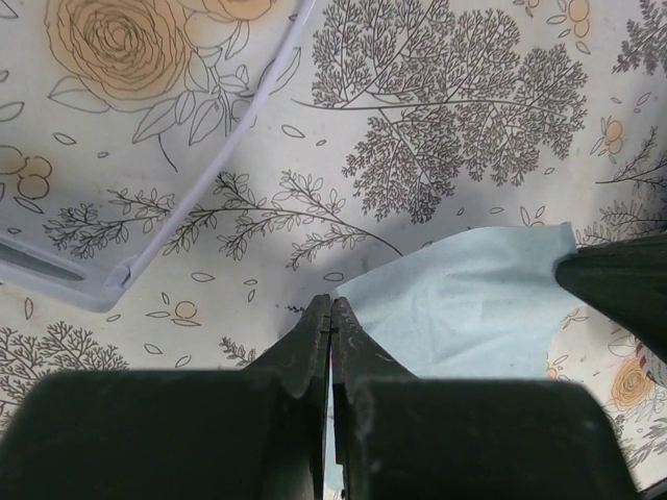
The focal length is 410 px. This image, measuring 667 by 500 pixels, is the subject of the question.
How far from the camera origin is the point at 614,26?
0.18m

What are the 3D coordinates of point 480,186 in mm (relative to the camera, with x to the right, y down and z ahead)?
(64, -30, 179)

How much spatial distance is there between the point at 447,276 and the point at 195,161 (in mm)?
107

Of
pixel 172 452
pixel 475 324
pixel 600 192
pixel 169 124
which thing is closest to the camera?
pixel 172 452

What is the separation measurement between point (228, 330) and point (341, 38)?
0.12 metres

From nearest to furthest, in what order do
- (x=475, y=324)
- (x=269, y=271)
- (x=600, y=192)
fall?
(x=269, y=271) < (x=475, y=324) < (x=600, y=192)

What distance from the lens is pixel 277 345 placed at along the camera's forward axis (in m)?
0.10

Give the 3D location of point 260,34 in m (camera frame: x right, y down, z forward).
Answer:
(-0.025, -0.073, 0.134)

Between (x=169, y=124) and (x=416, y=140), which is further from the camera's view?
(x=416, y=140)

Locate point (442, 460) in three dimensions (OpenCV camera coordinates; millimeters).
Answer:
(8, 15, 30)

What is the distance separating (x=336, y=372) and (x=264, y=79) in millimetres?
104

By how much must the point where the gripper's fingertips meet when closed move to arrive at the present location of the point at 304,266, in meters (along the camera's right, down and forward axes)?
(-0.010, -0.014, 0.013)

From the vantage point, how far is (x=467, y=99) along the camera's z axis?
165mm

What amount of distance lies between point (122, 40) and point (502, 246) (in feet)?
0.49

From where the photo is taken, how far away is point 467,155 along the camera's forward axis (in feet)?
0.56

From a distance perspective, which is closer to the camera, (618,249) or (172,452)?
(172,452)

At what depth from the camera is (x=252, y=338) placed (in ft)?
0.53

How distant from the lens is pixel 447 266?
0.17 metres

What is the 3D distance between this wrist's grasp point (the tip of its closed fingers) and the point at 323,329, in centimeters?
4.0

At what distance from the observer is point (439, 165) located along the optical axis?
0.17m

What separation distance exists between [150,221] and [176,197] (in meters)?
0.01

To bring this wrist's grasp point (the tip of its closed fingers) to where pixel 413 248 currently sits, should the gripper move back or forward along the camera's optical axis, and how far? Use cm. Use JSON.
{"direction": "forward", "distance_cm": 2.7}

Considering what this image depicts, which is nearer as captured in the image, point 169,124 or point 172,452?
point 172,452

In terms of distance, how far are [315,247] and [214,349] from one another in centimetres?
5.6

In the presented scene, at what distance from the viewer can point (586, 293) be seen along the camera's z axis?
0.474ft

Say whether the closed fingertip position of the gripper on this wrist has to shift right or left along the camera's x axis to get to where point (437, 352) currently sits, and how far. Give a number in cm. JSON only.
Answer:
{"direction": "right", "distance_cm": 4.9}

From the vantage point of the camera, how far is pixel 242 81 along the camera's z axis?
136 mm
